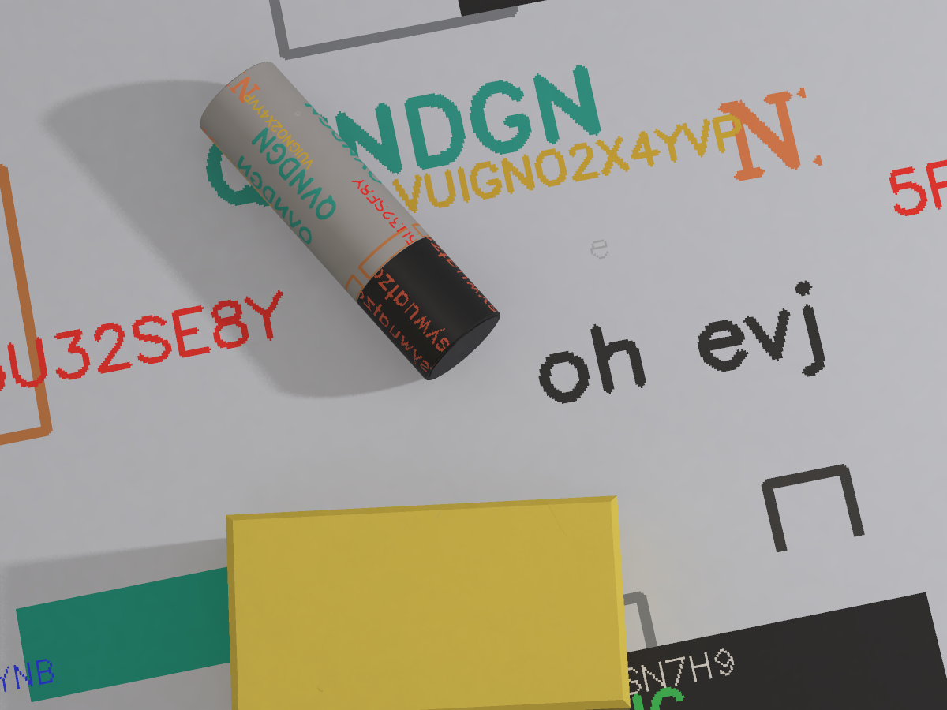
Along the camera's viewing axis, the spot at pixel [531, 64] is 0.564 metres out.
The segment joining the spot at pixel [434, 262] and the battery at [349, 220] has a length of 0.017 metres.
Relative to the camera, the battery at [349, 220] sits at a depth of 0.538 metres.
Relative to the camera, the spot at pixel [933, 488] sits at a depth of 0.544 metres.
The spot at pixel [211, 470] is at a depth of 0.545 metres.
